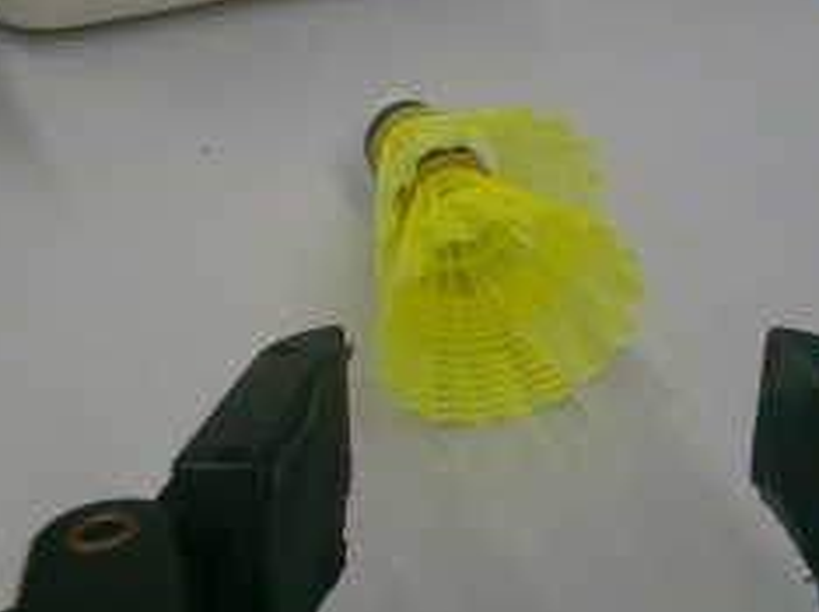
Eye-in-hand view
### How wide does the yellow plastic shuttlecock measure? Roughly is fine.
6 centimetres

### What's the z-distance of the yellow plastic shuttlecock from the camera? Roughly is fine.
21 centimetres

